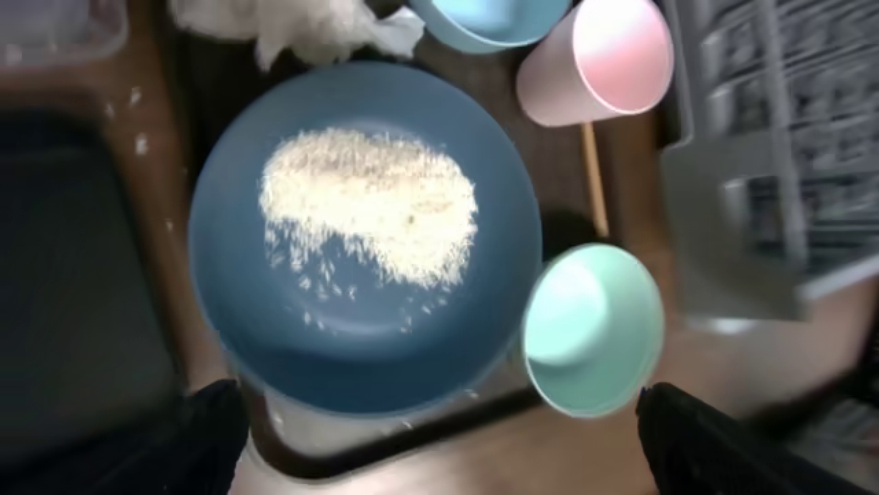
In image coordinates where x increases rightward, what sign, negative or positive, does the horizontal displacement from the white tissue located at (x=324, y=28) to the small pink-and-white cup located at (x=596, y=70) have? positive
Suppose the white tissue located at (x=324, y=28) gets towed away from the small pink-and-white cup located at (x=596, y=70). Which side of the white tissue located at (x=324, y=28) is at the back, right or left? right
